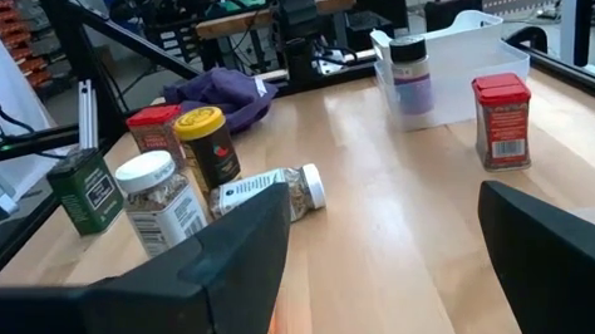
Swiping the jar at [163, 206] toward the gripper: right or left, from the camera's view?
Right
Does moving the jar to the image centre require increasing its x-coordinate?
Yes
